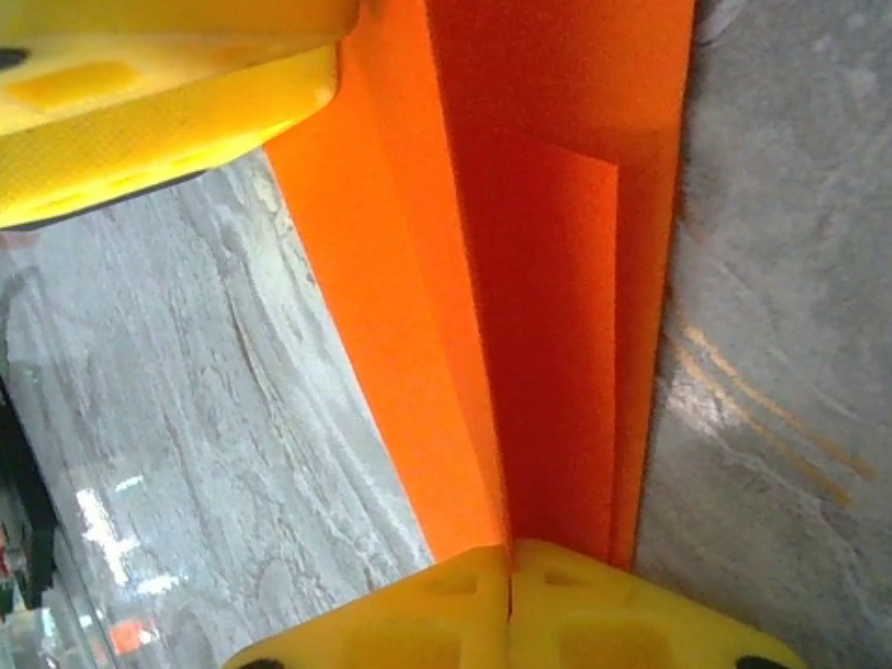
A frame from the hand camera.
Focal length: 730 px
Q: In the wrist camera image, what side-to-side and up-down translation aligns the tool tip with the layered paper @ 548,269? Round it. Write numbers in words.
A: Right zero centimetres, up four centimetres.
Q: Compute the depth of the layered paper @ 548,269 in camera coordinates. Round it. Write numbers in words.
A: Eight centimetres.
